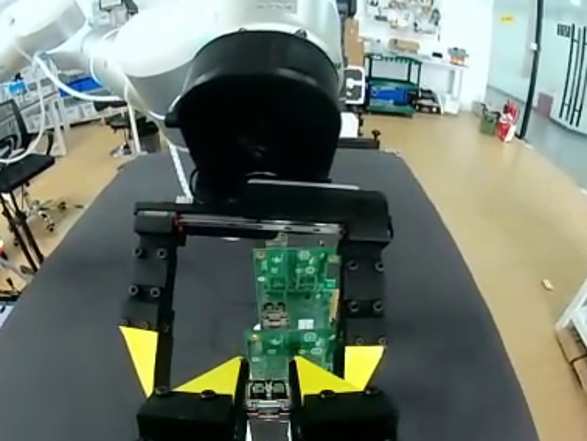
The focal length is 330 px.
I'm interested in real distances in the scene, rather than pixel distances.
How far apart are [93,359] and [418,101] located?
4093 millimetres

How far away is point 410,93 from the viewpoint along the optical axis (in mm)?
3518

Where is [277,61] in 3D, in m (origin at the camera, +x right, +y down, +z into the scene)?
(-0.005, -0.056, 0.106)

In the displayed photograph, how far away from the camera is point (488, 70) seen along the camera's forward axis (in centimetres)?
357.4

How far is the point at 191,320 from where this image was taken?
0.361 metres

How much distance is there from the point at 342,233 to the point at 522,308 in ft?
5.145

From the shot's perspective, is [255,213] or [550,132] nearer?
[255,213]

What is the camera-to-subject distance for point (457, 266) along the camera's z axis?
438 millimetres

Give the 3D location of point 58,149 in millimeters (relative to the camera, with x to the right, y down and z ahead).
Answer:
(-2703, -874, 3030)

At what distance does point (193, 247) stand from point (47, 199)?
2565mm

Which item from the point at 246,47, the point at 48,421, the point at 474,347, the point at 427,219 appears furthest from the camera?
the point at 427,219

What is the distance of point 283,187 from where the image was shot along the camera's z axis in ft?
0.553

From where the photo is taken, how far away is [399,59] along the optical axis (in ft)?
11.080

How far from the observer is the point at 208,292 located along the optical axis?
400mm

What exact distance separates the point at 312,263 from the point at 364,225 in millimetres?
94

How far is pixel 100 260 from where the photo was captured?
0.447 m

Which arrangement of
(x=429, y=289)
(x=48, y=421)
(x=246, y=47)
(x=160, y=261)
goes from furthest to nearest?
(x=429, y=289)
(x=48, y=421)
(x=160, y=261)
(x=246, y=47)

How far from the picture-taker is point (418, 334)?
13.48 inches

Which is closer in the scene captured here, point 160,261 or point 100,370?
point 160,261

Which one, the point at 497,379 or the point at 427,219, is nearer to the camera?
the point at 497,379

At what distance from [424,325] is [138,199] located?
0.547 meters

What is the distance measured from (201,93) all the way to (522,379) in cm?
141.5

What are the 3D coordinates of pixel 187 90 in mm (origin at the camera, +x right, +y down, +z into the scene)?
(-38, -48, 110)
